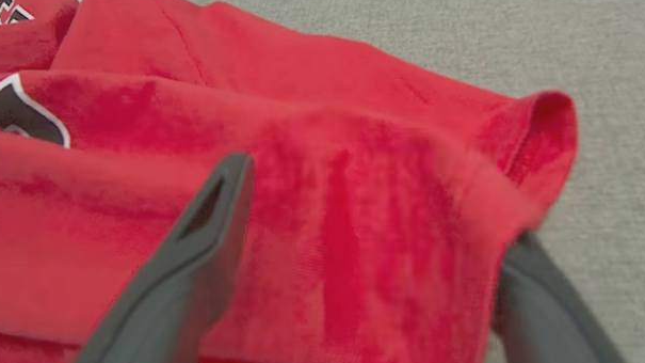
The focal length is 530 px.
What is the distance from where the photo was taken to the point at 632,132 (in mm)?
159

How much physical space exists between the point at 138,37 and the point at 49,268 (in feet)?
0.307

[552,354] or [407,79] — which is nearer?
[552,354]

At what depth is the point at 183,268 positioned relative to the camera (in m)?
0.082

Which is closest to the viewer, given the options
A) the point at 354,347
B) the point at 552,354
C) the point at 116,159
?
the point at 552,354

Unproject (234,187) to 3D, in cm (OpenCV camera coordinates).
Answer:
(-1.6, 0.1, 9.6)

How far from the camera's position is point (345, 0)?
0.813 ft

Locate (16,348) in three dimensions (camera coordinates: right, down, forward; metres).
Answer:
(-0.085, 0.046, 0.153)

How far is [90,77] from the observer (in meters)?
0.163

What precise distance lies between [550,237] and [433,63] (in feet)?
0.284

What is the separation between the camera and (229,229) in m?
0.090

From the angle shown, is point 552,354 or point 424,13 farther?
point 424,13

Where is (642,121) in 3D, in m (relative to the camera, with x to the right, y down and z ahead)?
(0.103, -0.019, 0.161)

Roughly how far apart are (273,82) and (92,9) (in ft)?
0.295

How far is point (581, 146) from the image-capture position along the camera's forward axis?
16.0 centimetres

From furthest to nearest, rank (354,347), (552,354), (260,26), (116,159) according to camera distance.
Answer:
(260,26)
(116,159)
(354,347)
(552,354)

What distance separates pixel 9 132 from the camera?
17.4 centimetres

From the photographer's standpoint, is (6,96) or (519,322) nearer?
(519,322)

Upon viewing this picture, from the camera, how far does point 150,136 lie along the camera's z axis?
0.166 meters

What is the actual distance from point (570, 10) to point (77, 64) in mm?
199

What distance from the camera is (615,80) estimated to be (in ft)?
0.574

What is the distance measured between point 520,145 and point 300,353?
0.286ft
